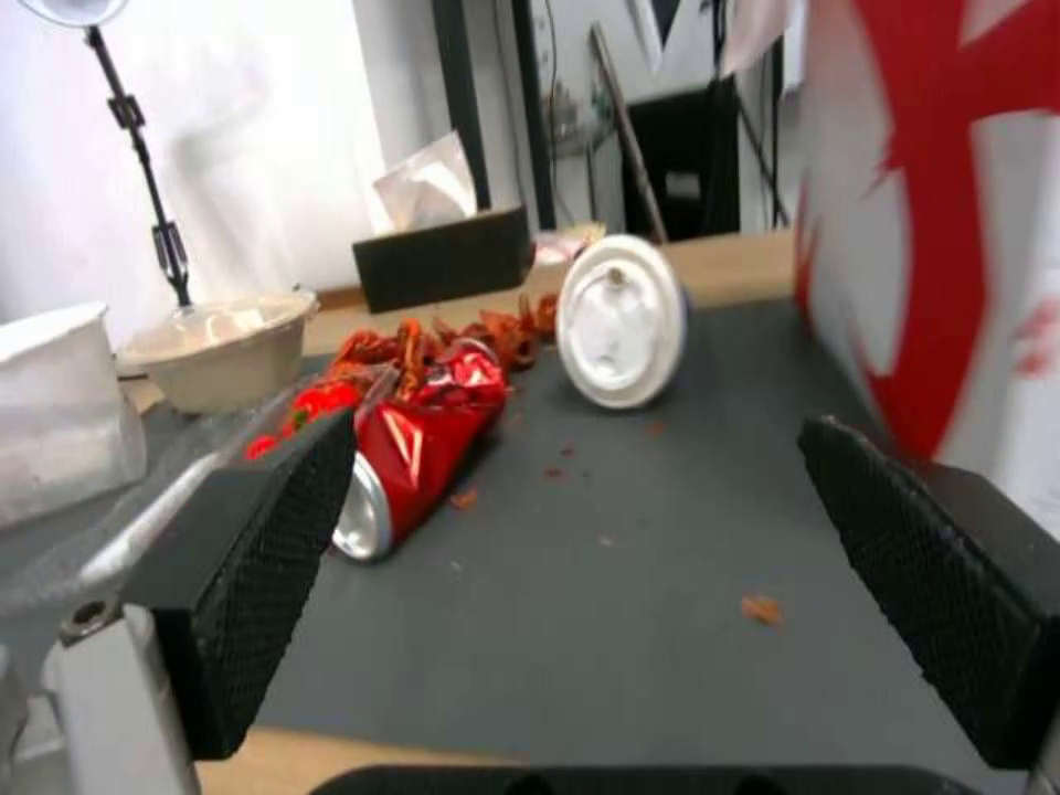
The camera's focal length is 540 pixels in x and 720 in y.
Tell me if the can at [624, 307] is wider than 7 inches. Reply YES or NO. NO
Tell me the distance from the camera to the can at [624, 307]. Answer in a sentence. Seen from the camera, the can at [624, 307] lies at a depth of 14.3 inches.
